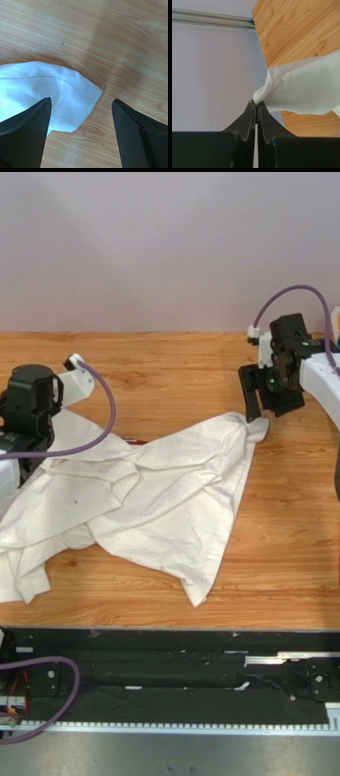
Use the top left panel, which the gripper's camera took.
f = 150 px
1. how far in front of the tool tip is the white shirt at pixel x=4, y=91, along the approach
2.1 centimeters
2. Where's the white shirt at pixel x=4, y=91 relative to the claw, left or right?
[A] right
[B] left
[B] left
